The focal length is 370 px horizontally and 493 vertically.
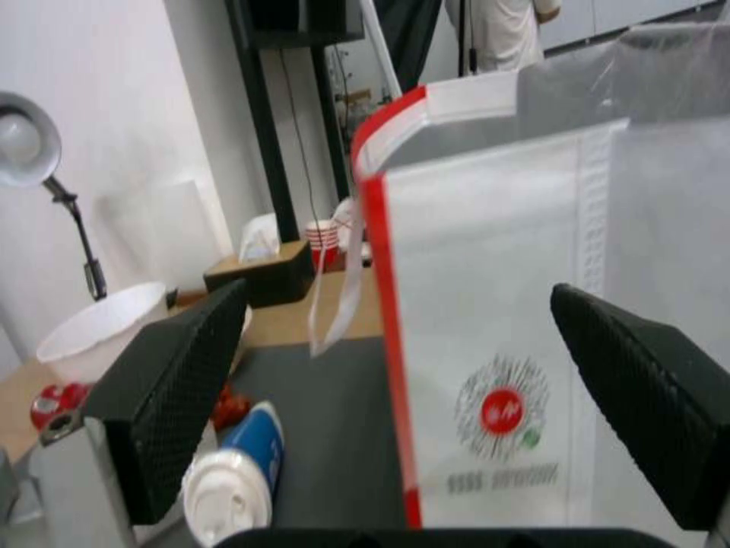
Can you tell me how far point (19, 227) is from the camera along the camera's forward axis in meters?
1.02

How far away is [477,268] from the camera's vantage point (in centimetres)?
17.7

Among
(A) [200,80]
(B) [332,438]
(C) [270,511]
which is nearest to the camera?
(C) [270,511]

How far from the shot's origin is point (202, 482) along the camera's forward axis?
0.35 m

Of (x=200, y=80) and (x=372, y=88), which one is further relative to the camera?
(x=372, y=88)

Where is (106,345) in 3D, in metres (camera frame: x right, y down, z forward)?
(-0.442, 0.088, 0.624)

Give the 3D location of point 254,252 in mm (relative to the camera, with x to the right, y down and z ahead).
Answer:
(-246, -40, 808)

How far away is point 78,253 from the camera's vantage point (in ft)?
3.29

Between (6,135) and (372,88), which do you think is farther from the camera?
(372,88)

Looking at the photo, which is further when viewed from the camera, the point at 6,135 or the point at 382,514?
the point at 6,135

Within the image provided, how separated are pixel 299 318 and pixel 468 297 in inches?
23.41

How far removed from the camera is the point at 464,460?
0.20 m

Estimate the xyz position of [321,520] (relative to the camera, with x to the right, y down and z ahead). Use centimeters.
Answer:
(-4.8, 19.2, 38.8)

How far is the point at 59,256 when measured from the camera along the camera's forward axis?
1.03 metres

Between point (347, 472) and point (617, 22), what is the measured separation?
2.40 m

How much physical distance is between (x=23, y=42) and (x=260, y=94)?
1.731 feet

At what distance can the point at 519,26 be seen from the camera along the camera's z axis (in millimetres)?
1400

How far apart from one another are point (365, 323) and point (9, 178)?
2.074 feet

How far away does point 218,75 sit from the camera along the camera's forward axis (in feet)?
2.89

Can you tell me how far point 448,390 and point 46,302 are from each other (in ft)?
4.45

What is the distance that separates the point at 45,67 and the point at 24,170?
0.34 meters

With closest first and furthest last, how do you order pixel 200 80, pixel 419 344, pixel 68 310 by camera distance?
pixel 419 344 < pixel 200 80 < pixel 68 310

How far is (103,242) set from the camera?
38.23 inches
